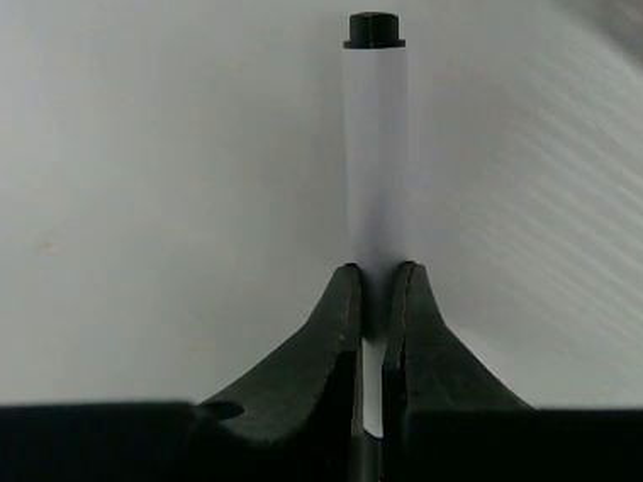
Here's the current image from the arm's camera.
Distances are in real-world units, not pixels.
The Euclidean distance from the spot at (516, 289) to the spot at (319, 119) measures 66 mm.
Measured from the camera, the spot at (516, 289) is 165 mm away.
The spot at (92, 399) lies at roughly 216 mm from the camera.
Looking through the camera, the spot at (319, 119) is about 171 mm away.
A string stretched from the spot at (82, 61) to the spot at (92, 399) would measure 100 mm.
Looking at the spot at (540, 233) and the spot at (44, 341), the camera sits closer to the spot at (540, 233).
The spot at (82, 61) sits 189 mm from the camera.
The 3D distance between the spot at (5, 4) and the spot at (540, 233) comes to 158 mm.
